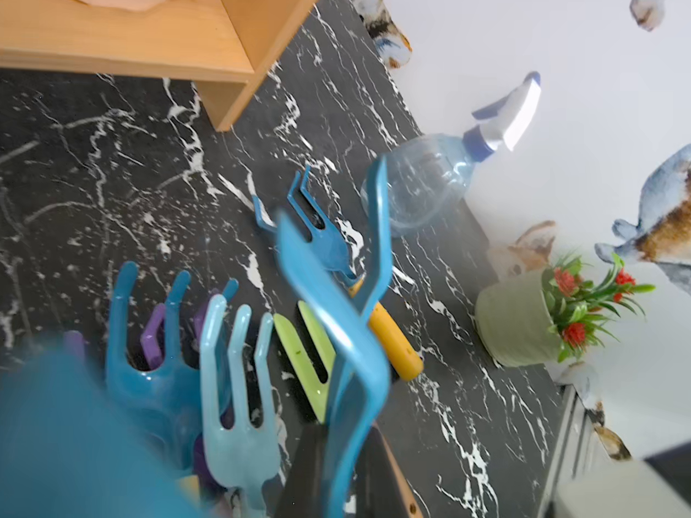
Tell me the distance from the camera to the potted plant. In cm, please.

40.5 centimetres.

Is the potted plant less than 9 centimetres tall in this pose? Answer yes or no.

No.

